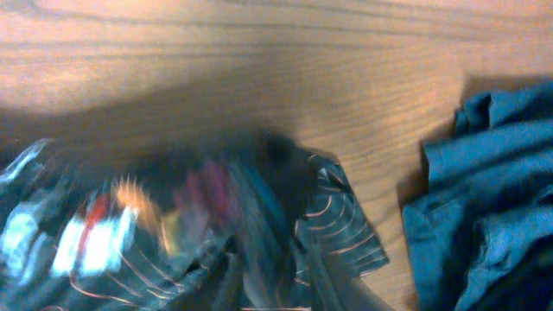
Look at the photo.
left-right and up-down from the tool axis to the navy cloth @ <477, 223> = Right: 15.7 centimetres, down: 6.7 centimetres.
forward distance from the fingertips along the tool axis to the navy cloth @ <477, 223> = 10.3 centimetres.
